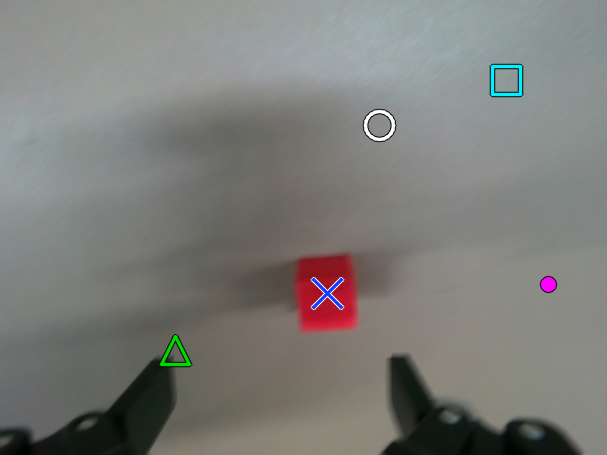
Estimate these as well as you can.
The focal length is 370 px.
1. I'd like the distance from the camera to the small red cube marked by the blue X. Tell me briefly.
22.2 cm or so.
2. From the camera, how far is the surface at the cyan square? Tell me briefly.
Close to 20.7 cm.
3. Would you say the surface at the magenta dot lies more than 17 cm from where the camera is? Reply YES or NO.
YES
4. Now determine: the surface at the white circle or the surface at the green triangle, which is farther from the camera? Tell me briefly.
The more distant is the surface at the green triangle.
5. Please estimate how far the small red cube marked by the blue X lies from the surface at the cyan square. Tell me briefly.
My estimate is 16.1 cm.
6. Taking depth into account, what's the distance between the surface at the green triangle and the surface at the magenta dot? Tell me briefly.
Roughly 27.4 cm in a straight line.
